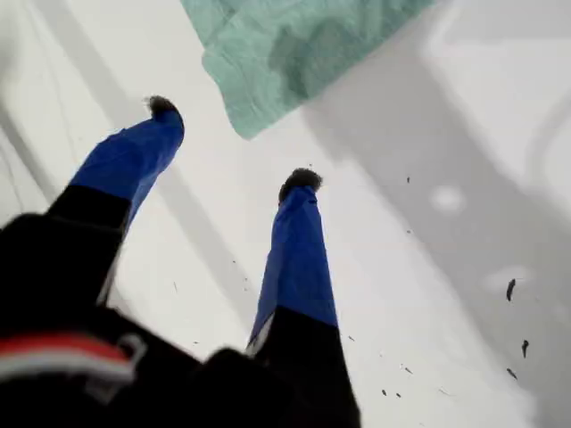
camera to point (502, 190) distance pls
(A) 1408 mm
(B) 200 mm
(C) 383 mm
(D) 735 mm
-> B
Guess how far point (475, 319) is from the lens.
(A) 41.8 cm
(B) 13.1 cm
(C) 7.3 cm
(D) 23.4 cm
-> D
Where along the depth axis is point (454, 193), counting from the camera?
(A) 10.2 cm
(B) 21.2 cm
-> B
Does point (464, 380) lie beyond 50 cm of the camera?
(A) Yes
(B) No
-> B
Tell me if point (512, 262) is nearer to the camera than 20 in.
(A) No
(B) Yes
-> B
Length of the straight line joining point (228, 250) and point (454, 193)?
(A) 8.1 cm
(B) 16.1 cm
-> B
